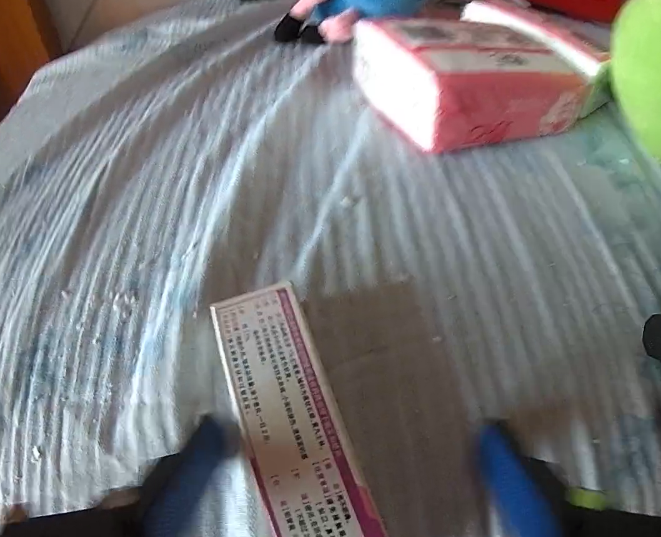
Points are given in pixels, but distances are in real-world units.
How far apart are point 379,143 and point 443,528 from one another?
6.79 inches

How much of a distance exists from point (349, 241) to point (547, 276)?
0.083 metres

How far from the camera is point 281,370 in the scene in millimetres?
110

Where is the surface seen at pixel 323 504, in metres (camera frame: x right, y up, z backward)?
(-0.002, -0.060, -0.085)

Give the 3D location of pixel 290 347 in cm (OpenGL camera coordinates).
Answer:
(-1.2, -2.4, -11.4)

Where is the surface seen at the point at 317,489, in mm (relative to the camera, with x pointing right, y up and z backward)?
(-4, -57, -87)

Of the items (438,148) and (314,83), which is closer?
(438,148)

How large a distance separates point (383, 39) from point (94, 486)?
22.8cm

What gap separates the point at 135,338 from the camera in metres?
0.131

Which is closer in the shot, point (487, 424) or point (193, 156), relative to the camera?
point (487, 424)

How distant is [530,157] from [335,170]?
109 millimetres

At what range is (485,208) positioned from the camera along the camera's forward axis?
163 millimetres

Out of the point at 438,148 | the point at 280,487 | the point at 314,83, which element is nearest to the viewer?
the point at 280,487

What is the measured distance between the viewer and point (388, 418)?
0.112 m

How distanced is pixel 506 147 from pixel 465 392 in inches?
5.66

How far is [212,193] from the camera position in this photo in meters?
0.173

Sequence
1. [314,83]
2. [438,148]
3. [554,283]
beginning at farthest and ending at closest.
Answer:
[314,83] > [438,148] > [554,283]

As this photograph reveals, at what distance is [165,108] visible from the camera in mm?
226

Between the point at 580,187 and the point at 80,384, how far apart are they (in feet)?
0.832

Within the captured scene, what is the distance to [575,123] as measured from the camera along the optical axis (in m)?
0.215

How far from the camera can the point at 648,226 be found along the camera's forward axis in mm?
160

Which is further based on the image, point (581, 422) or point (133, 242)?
point (133, 242)

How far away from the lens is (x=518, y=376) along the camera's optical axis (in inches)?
4.62
